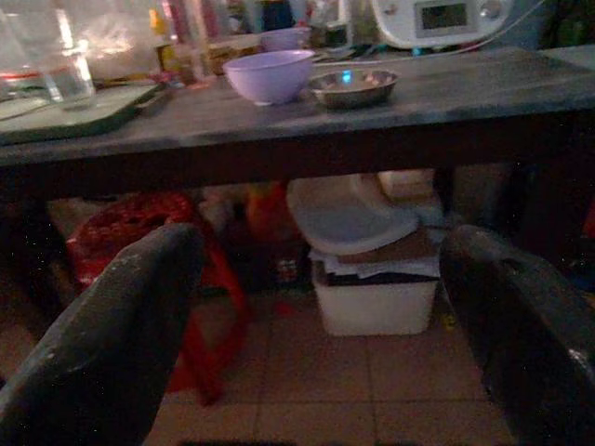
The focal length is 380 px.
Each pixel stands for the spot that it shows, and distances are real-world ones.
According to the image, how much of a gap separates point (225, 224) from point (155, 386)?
3.820 ft

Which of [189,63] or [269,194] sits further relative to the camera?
[269,194]

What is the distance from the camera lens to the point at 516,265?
0.074m

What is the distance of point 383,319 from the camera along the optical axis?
1.014 metres

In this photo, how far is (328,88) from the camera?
57.5 centimetres

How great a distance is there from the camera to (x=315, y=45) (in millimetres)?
987

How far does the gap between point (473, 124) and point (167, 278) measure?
1.581ft

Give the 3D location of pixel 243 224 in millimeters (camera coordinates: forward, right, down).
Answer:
(1205, -180, 7)

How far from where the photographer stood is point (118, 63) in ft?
2.529

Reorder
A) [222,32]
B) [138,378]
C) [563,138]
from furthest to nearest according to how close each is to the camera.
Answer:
1. [222,32]
2. [563,138]
3. [138,378]

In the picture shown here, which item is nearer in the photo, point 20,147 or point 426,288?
point 20,147

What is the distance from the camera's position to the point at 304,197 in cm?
115.1

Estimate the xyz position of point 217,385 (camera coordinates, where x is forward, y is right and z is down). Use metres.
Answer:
(0.952, -0.209, 0.412)

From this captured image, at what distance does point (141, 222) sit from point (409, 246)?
63.6 cm

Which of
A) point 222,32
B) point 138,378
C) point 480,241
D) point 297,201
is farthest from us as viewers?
point 297,201

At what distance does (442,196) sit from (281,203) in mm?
473

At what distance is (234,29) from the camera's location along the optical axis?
992 millimetres

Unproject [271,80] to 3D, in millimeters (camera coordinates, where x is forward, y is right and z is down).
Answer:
(532, -39, -200)

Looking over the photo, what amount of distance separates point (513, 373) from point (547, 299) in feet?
0.050

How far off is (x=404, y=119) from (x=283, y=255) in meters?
0.781

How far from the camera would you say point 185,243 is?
0.089m

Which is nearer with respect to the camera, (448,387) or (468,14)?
(468,14)

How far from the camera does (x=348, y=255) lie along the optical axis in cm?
94.8
